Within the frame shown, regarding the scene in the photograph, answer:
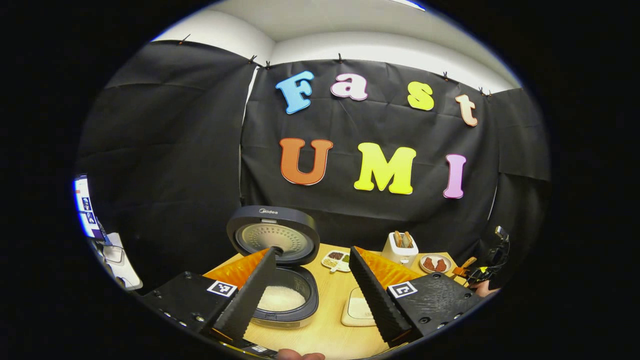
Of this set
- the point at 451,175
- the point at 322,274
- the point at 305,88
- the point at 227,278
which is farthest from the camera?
the point at 305,88

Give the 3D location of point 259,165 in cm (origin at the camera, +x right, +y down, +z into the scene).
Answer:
(-37.3, -11.6, 95.0)

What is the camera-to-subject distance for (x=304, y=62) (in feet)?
2.79

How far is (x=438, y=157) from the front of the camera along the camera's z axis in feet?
2.40

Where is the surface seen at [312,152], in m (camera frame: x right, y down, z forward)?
(-0.039, -0.187, 0.896)

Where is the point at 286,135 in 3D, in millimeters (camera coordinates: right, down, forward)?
(-199, -320, 932)

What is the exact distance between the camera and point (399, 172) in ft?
2.60

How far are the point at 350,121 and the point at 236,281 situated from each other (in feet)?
3.04

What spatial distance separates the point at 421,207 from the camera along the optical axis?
762mm

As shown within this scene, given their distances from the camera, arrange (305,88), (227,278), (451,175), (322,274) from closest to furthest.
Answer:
(227,278) → (322,274) → (451,175) → (305,88)

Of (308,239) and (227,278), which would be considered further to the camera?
(308,239)

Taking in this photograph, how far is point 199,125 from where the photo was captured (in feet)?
2.15

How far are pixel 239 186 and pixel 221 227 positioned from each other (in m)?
0.34

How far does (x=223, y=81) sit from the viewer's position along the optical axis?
0.69m

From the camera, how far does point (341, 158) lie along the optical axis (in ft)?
2.82

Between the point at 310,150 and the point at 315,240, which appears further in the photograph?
the point at 310,150

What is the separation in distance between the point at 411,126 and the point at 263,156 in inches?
36.09

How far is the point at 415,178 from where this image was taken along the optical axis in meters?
0.78

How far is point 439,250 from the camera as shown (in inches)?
26.78

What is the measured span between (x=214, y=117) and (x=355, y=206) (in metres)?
1.01

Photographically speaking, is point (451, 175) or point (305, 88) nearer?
point (451, 175)

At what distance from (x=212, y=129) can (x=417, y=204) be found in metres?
1.28

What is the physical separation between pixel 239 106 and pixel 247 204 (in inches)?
29.95
